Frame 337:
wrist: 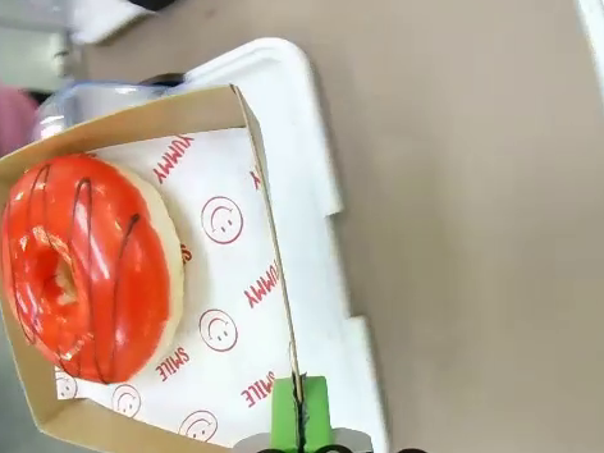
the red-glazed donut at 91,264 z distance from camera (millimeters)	145
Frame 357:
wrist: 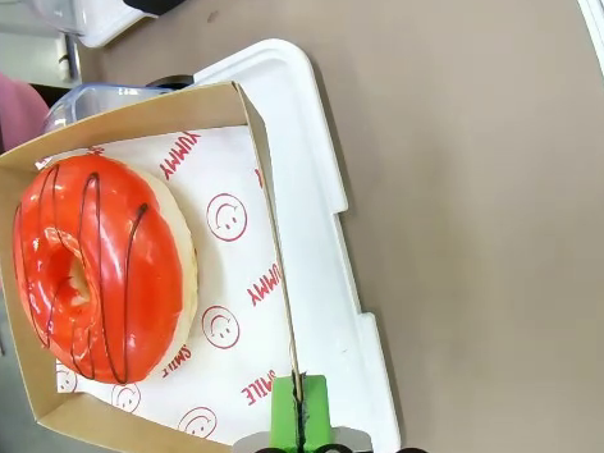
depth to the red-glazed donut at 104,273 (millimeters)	145
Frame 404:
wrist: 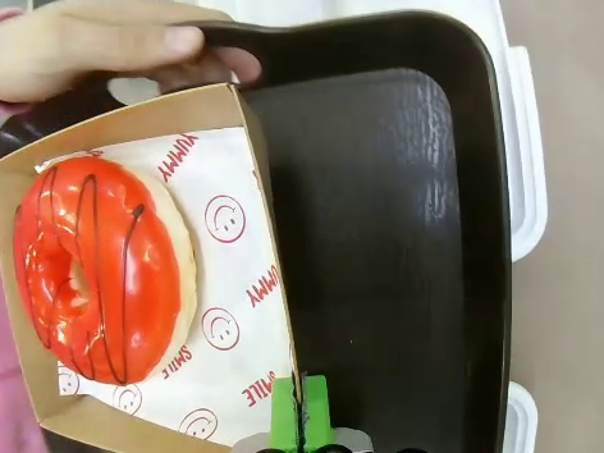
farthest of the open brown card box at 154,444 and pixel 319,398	open brown card box at 154,444
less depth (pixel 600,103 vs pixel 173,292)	pixel 173,292
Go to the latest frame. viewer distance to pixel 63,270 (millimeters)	162
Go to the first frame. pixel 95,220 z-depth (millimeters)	145
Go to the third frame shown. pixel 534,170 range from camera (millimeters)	343
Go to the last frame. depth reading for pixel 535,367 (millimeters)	380
